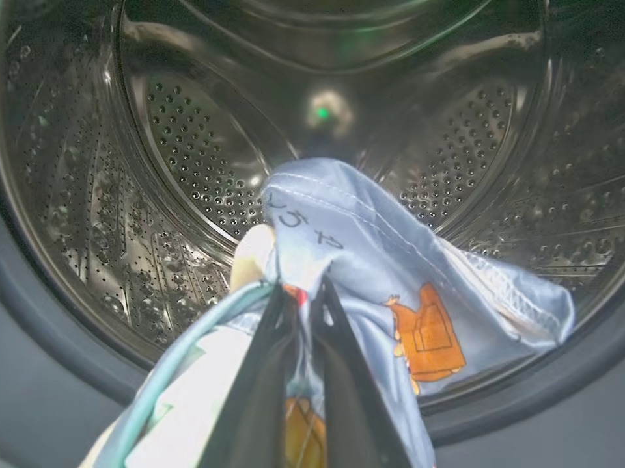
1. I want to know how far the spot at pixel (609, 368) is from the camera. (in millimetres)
Around 148 millimetres.
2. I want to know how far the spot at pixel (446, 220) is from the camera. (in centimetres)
43.4 centimetres, roughly.
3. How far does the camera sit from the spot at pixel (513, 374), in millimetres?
The spot at pixel (513, 374) sits about 194 millimetres away.
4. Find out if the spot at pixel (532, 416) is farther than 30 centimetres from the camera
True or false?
False
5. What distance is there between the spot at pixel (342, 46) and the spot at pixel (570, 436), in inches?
Just about 13.4 inches.
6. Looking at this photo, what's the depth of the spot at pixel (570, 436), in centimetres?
It's roughly 15.1 centimetres from the lens.
